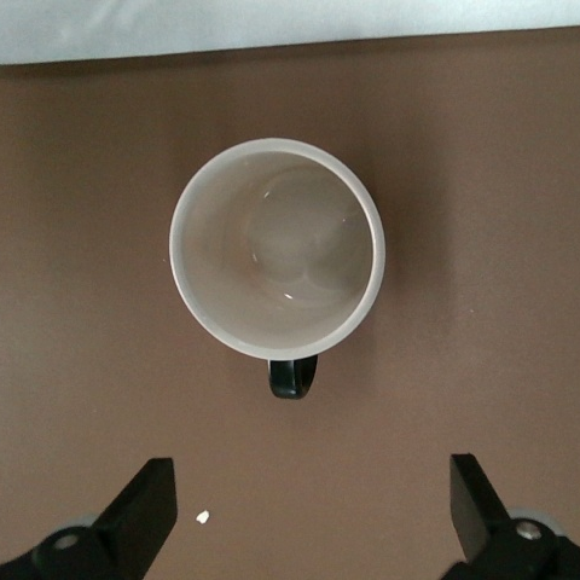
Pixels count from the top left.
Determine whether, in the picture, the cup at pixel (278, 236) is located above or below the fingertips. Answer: above
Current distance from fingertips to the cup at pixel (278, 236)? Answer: 6.2 inches
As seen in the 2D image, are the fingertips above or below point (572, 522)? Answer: above
